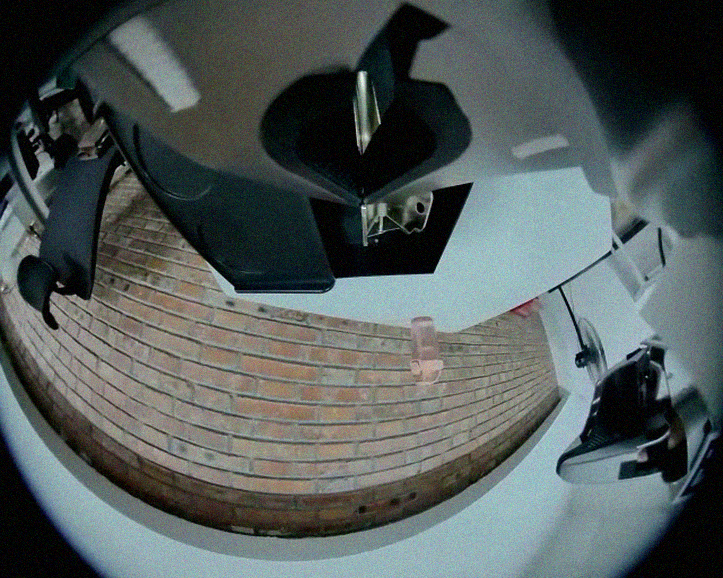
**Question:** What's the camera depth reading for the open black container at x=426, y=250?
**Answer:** 20.8 cm

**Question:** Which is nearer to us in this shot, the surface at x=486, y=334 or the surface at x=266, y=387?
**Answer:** The surface at x=266, y=387

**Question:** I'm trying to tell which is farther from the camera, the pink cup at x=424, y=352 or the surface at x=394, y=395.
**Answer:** The surface at x=394, y=395

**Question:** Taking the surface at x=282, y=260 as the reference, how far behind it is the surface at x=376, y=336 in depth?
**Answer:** 46.4 cm

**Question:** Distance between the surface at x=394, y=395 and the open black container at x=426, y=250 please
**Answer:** 55.6 cm

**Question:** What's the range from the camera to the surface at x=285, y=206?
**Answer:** 12.0 cm

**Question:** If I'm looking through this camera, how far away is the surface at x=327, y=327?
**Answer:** 57.8 cm

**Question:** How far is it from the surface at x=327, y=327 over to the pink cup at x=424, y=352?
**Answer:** 32.6 cm

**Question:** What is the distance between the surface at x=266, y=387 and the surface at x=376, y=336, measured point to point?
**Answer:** 41.3 cm

